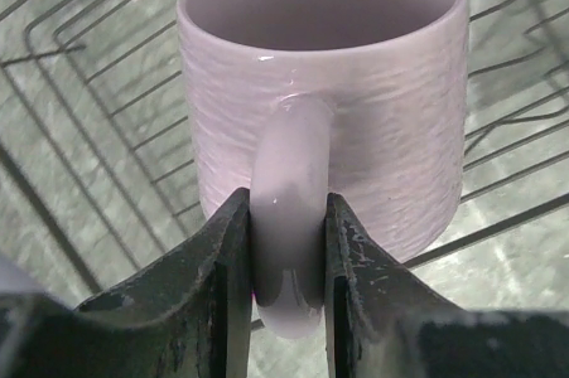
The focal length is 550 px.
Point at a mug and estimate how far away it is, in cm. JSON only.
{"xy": [322, 22], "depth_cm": 21.2}
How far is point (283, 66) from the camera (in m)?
0.15
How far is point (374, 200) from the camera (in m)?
0.17
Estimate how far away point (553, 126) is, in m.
0.38
